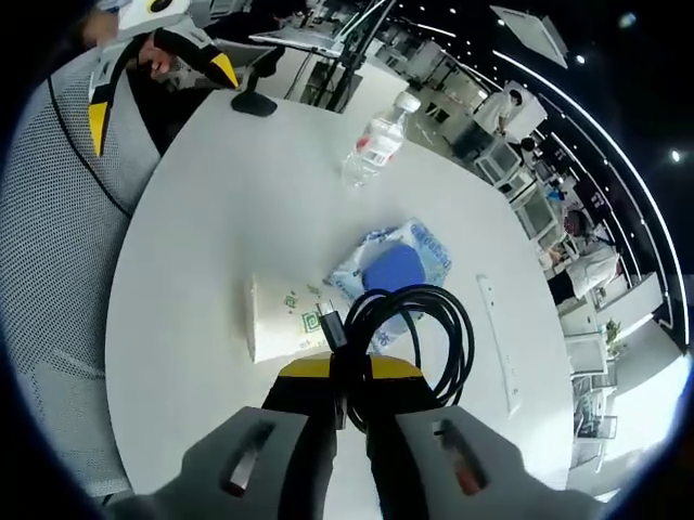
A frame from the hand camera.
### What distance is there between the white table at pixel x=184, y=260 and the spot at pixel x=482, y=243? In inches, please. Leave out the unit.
22.4

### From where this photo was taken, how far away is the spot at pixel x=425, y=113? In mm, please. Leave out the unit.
4153

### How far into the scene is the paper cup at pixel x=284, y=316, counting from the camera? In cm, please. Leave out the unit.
15.9

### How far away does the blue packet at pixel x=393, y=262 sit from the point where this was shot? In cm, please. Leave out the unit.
30.0

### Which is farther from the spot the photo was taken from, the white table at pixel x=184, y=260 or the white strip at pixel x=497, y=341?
white strip

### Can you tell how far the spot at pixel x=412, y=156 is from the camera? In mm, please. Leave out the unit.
548

